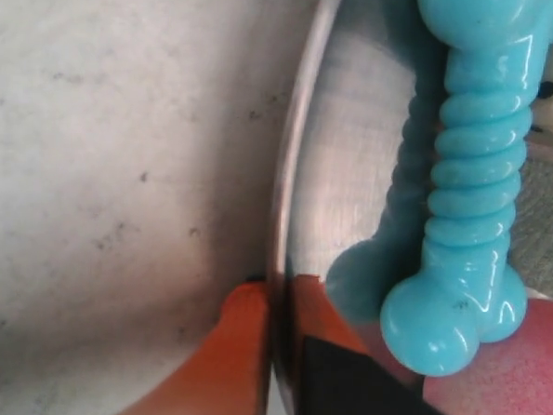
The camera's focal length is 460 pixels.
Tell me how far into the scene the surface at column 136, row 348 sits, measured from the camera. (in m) 0.102 m
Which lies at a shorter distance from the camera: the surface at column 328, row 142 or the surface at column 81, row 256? the surface at column 81, row 256
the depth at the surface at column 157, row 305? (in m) 0.103 m
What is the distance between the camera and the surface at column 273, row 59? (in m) 0.100 m
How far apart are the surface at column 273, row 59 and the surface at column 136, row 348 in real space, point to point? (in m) 0.070 m
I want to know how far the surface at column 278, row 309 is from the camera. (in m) 0.105 m
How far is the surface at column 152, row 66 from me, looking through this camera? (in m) 0.086 m
